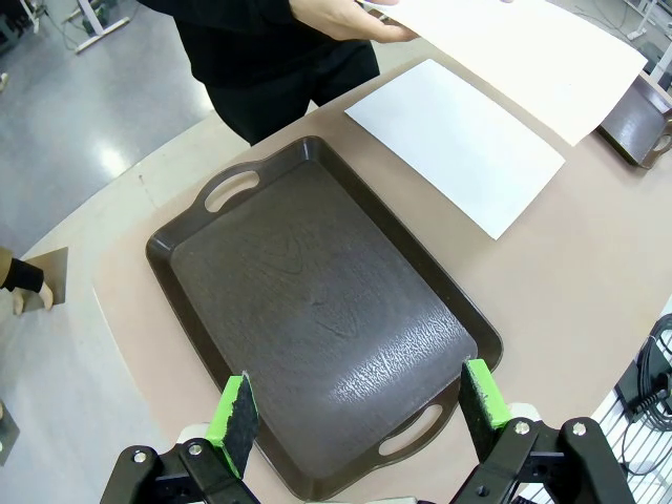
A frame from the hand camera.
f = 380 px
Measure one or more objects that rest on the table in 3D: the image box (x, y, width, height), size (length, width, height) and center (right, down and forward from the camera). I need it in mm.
1. dark brown tray: [147, 138, 355, 362], [417, 293, 22], [-32, 56, 449] mm

